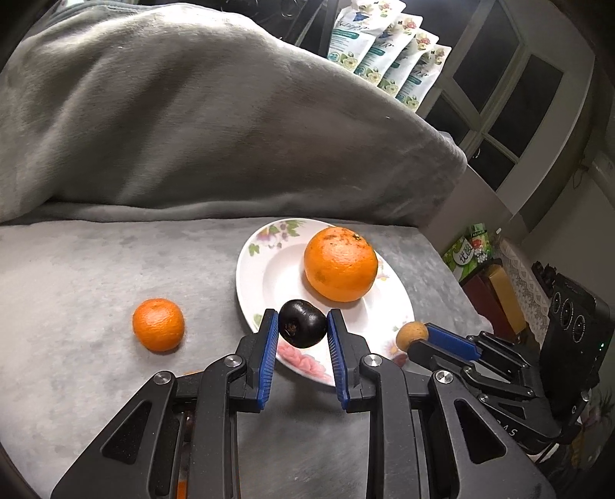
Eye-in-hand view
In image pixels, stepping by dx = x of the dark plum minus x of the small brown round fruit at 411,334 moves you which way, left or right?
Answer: left
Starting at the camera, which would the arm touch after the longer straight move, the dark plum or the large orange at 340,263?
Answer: the large orange
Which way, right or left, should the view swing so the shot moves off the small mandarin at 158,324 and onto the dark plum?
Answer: right
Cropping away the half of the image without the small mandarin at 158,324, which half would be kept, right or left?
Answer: left
